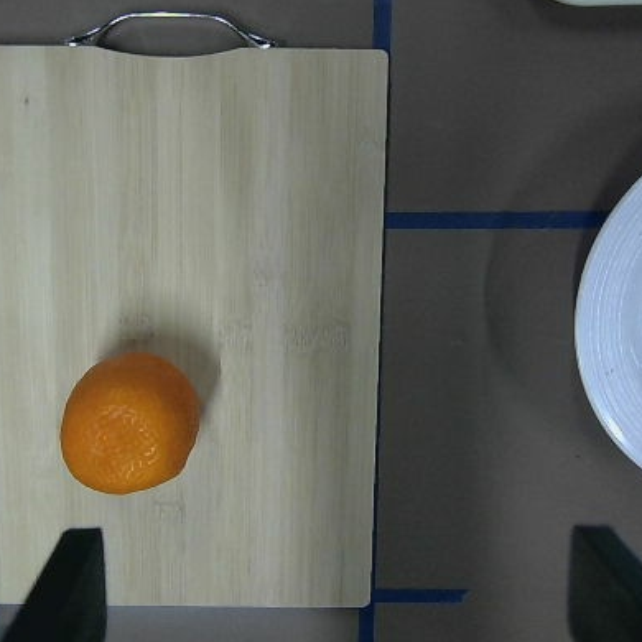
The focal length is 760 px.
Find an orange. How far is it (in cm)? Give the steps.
Pixel: (130, 425)
Opposite edges: (113, 493), (148, 351)
Apparent size = √((148 − 113)² + (493 − 351)²) = 146 px
Real size ≈ 7.7 cm
Depth = focal length × real size / apparent size = 760 × 7.7 / 146 = 40.1 cm
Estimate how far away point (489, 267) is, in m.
0.444
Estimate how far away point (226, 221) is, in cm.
43.2
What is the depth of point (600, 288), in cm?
42.4
